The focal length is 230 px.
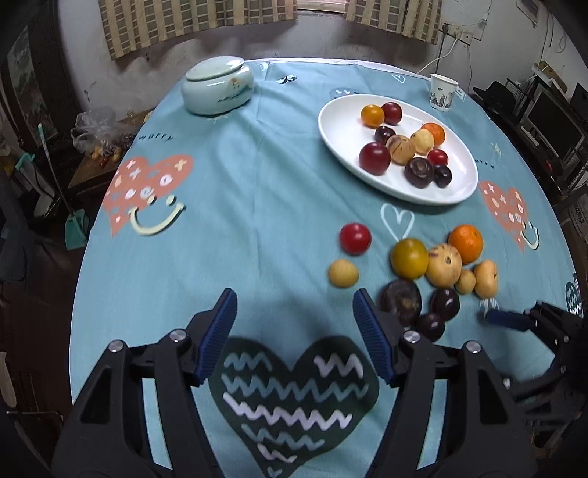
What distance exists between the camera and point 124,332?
0.532 ft

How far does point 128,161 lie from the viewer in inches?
10.60

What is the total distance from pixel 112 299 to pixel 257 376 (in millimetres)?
173

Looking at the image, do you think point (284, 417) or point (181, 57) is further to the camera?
point (181, 57)

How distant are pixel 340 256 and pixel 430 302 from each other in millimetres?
104

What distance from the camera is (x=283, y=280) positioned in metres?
0.198

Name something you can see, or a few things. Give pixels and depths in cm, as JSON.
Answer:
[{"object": "red plum", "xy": [374, 158], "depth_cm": 24.0}, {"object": "lidded ceramic jar", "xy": [218, 85], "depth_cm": 29.0}, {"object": "paper cup", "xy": [443, 92], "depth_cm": 35.2}, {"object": "round table", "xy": [228, 206], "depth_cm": 23.7}, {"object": "white plate", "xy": [342, 136], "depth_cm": 30.0}]

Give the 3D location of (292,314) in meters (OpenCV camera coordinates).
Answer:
(-0.001, 0.069, 0.184)

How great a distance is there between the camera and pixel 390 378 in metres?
0.060

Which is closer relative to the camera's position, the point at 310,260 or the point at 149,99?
the point at 310,260

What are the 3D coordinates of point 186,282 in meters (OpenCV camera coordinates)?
(-0.102, 0.047, 0.194)

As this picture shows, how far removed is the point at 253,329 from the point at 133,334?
0.124 meters

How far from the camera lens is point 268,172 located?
0.867ft

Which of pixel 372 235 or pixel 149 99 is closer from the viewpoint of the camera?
pixel 372 235

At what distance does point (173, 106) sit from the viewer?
1.150 feet

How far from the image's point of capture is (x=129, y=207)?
0.230 metres

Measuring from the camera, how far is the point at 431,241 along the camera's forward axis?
0.725 feet

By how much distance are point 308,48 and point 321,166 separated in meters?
0.922
